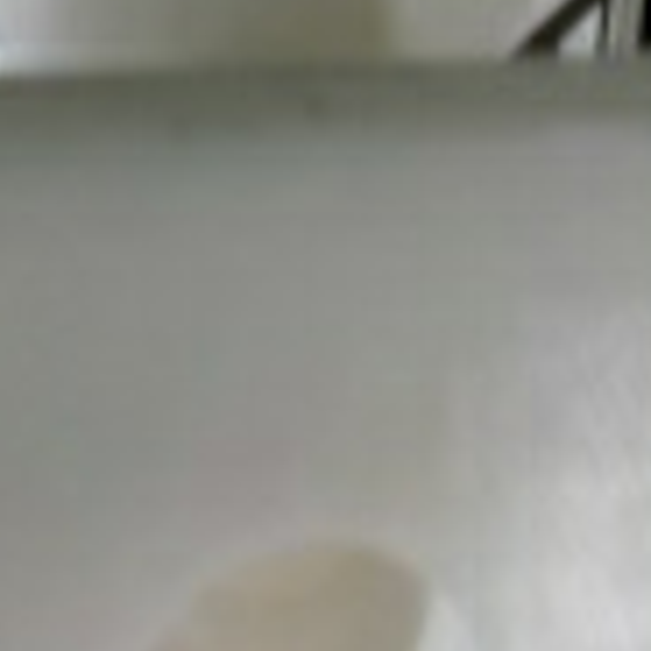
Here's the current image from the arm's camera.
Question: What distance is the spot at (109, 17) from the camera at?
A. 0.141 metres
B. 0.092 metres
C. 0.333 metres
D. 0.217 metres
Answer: B

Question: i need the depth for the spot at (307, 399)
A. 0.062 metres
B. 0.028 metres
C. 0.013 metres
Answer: A

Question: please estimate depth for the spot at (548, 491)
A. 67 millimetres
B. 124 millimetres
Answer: A

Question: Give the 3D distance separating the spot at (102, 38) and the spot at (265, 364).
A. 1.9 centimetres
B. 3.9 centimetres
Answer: B

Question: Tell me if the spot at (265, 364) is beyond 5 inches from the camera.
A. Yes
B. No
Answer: B

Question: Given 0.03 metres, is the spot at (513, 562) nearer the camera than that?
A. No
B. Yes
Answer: A

